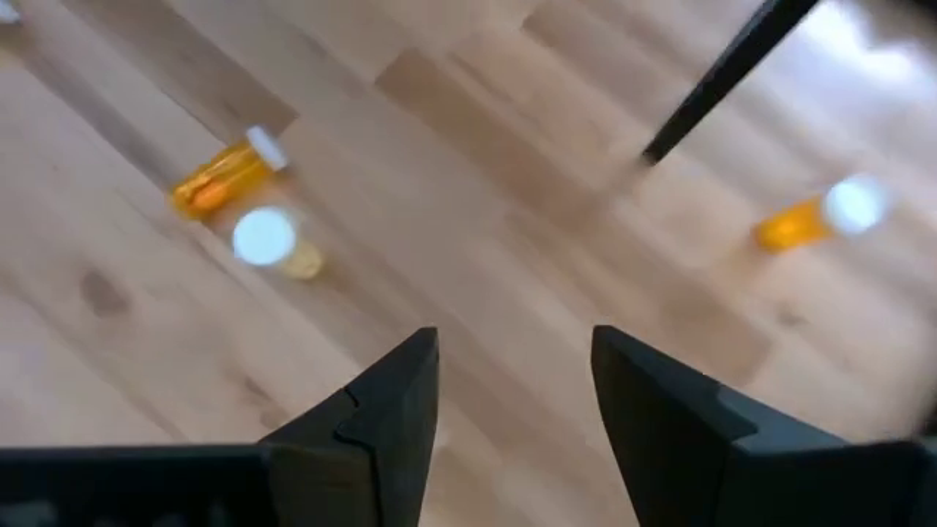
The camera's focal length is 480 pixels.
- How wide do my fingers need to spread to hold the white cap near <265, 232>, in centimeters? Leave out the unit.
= 2.8
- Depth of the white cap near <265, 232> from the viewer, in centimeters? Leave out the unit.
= 21.5
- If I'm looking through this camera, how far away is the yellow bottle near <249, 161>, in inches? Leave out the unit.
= 10.7
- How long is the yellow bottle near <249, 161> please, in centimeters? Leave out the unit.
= 6.6
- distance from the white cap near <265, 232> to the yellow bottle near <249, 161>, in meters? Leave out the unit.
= 0.079
